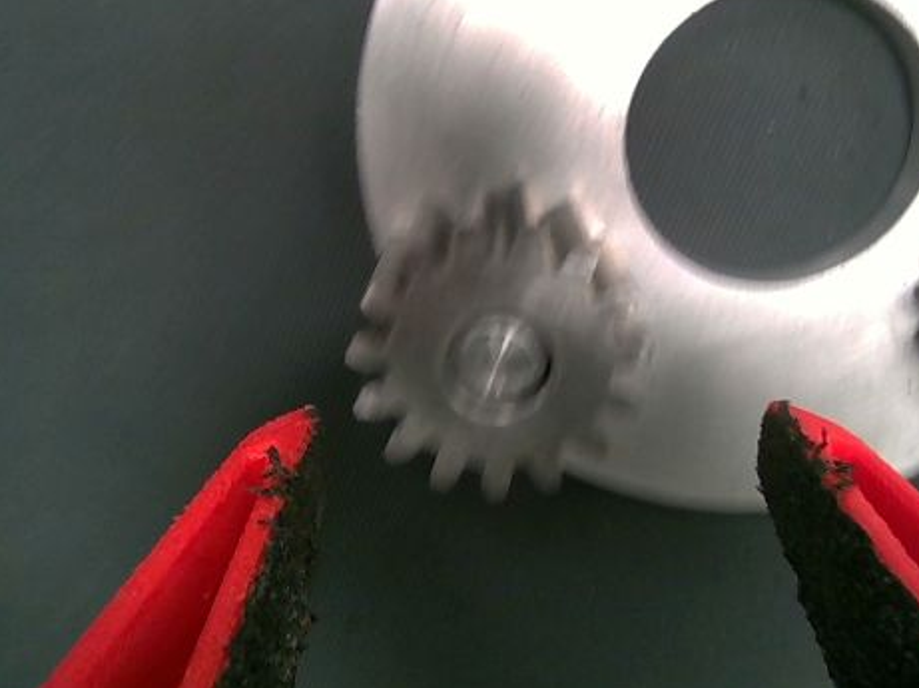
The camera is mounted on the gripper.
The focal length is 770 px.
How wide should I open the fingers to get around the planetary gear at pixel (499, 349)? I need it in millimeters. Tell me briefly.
For the planetary gear at pixel (499, 349), the width is 39 millimeters.

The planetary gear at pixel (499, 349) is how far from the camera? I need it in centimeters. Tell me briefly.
In camera coordinates, the planetary gear at pixel (499, 349) has a depth of 10.4 centimeters.

